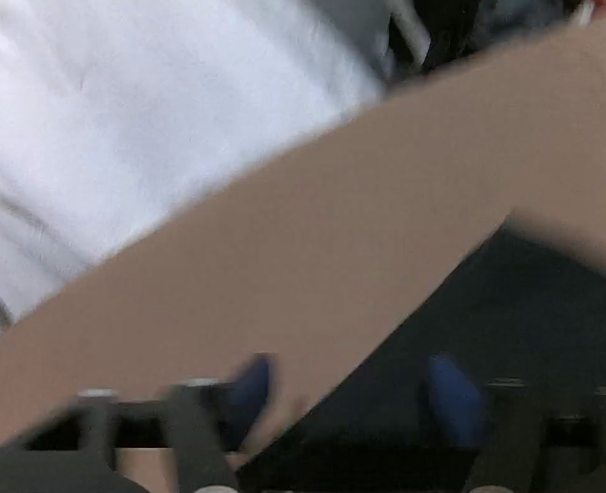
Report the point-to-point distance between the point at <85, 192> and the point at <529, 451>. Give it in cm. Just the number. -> 63.8
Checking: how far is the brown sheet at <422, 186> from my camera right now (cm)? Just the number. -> 29.1
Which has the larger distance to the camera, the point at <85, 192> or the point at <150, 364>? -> point at <85, 192>
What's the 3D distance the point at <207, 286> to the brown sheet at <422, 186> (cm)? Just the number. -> 17.7
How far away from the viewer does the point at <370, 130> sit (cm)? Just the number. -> 36.7
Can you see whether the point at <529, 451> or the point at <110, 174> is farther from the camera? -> point at <110, 174>
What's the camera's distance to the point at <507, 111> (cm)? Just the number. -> 29.1
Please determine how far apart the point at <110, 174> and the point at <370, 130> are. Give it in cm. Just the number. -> 38.9
